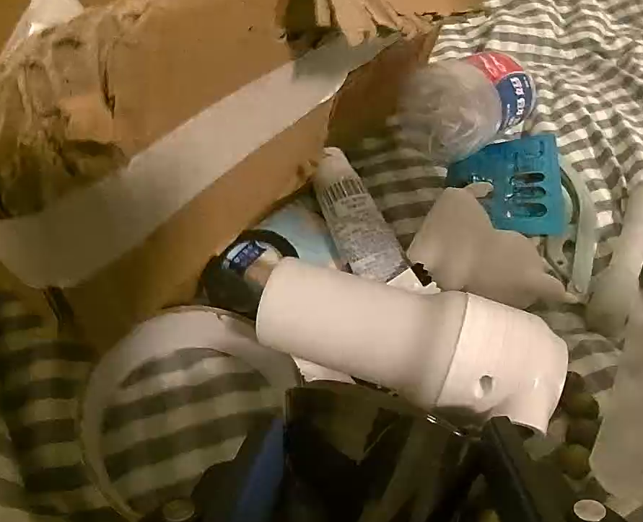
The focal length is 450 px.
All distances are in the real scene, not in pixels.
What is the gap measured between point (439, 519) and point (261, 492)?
0.138 ft

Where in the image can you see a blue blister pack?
(517, 187)

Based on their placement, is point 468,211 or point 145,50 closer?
point 145,50

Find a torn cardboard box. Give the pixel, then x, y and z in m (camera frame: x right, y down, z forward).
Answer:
(124, 107), at (-0.042, -0.033, 0.082)

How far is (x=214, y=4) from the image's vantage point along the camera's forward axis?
0.083 metres

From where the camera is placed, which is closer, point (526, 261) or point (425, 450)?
point (425, 450)

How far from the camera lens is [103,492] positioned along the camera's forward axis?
125mm

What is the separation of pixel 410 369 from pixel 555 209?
13.1cm

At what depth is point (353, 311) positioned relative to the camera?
0.425ft

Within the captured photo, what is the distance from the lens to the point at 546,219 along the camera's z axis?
195 millimetres

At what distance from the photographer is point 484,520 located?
9.7 centimetres

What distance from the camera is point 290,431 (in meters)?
0.108

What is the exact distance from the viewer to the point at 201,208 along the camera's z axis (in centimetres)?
13.8

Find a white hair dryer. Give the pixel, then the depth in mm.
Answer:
(413,339), 121 mm

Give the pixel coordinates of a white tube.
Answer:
(359, 222)

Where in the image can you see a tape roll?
(138, 388)

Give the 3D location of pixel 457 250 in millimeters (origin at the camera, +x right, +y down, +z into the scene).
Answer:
(57, -5, 182)

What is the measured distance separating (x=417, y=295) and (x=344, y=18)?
0.082 m

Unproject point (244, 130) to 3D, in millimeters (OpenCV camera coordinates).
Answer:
(-24, -39, 127)

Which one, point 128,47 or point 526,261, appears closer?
point 128,47

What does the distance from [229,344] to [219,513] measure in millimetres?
93

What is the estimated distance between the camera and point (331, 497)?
9.7 cm
